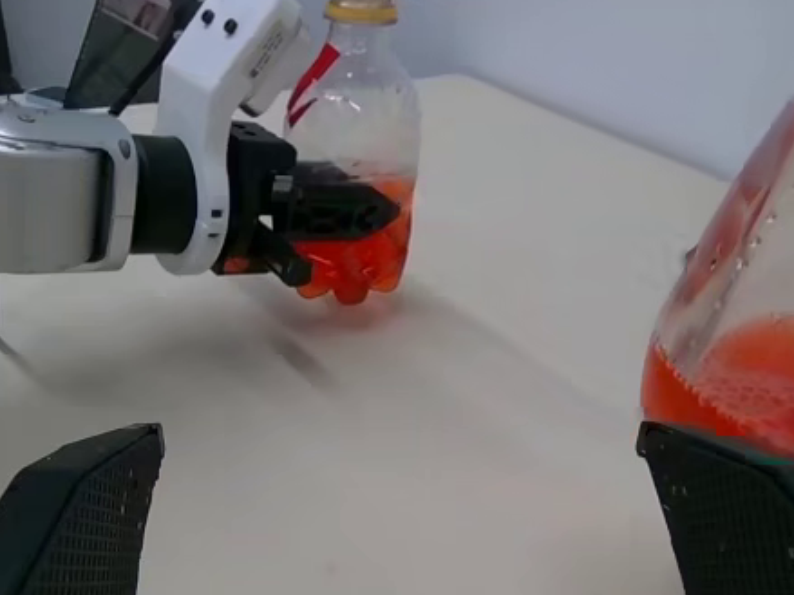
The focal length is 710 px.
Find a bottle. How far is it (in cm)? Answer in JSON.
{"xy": [353, 107], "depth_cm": 29.2}
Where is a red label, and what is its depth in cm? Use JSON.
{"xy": [330, 53], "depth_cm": 28.5}
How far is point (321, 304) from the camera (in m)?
0.36
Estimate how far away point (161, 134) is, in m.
0.28
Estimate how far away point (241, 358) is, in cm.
31.7
